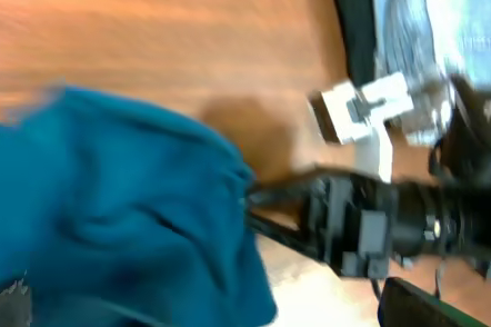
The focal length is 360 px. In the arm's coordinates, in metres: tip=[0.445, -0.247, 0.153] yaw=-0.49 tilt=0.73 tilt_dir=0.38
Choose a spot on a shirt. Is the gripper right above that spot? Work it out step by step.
Shirt: at (74, 223)
Where the gripper would land: (84, 237)
Offset right in the picture ≈ -0.006 m
Offset up in the picture ≈ 0.009 m
Picture right, in the arm's axes = (cos(yaw), sin(yaw)) = (cos(-0.49), sin(-0.49)) = (0.882, -0.471)
Picture up, in the arm's axes = (-sin(yaw), cos(yaw)) = (0.471, 0.882)
Move = offset right * picture right + offset up * picture up = -0.006 * (0.882, -0.471) + 0.009 * (0.471, 0.882) = (-0.001, 0.011) m
Target = tip + move = (0.445, -0.247) + (-0.001, 0.011) = (0.444, -0.236) m
Distance to move = sqrt((-0.001)^2 + 0.011^2) = 0.011 m
Lined up (within 0.02 m)? 0.011 < 0.02, so yes
